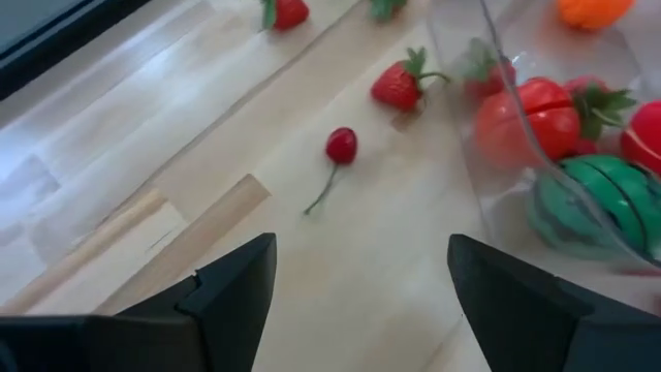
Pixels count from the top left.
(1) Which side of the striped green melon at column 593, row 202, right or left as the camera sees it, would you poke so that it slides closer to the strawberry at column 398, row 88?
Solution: right
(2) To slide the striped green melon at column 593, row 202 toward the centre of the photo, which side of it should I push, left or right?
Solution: right
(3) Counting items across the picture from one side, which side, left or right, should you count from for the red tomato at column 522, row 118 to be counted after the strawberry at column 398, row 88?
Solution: left
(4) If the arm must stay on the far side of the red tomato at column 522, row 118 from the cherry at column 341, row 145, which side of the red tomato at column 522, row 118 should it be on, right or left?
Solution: right
